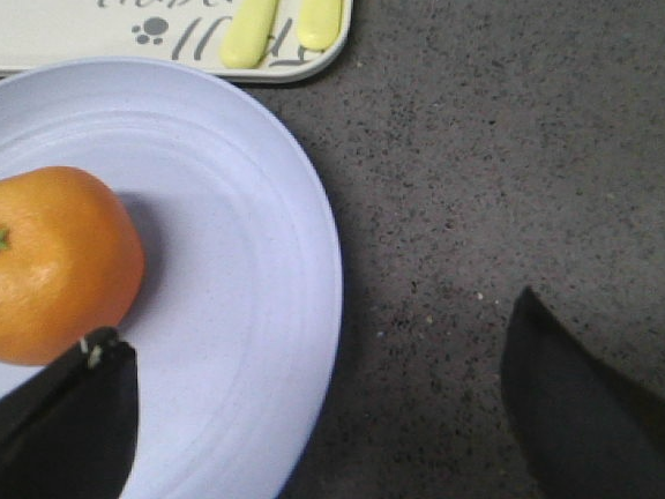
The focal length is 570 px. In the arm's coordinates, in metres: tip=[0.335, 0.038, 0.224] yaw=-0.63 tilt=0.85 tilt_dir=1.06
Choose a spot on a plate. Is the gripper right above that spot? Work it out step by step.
Plate: pixel (231, 325)
Going straight down, the gripper lands at: (359, 429)
Offset right in the picture: about -0.049 m
Offset up in the picture: about 0.041 m
Picture right, in the arm's axes = (cos(yaw), sin(yaw)) = (cos(-0.63), sin(-0.63)) = (0.808, -0.589)
Picture up, in the arm's axes = (-sin(yaw), cos(yaw)) = (0.589, 0.808)
Move = offset right * picture right + offset up * picture up = -0.049 * (0.808, -0.589) + 0.041 * (0.589, 0.808) = (-0.015, 0.062) m
Target = tip + move = (0.335, 0.038) + (-0.015, 0.062) = (0.320, 0.100) m
Distance to move = sqrt((-0.015)^2 + 0.062^2) = 0.064 m
Lined up (within 0.02 m)? 0.064 >= 0.02, so no
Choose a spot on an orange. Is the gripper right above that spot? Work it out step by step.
Orange: pixel (42, 261)
Going straight down, the gripper lands at: (359, 429)
Offset right in the picture: about -0.098 m
Offset up in the picture: about 0.049 m
Picture right, in the arm's axes = (cos(yaw), sin(yaw)) = (cos(-0.63), sin(-0.63)) = (0.808, -0.589)
Picture up, in the arm's axes = (-sin(yaw), cos(yaw)) = (0.589, 0.808)
Move = offset right * picture right + offset up * picture up = -0.098 * (0.808, -0.589) + 0.049 * (0.589, 0.808) = (-0.050, 0.097) m
Target = tip + move = (0.335, 0.038) + (-0.050, 0.097) = (0.285, 0.135) m
Distance to move = sqrt((-0.050)^2 + 0.097^2) = 0.109 m
Lined up (within 0.02 m)? 0.109 >= 0.02, so no
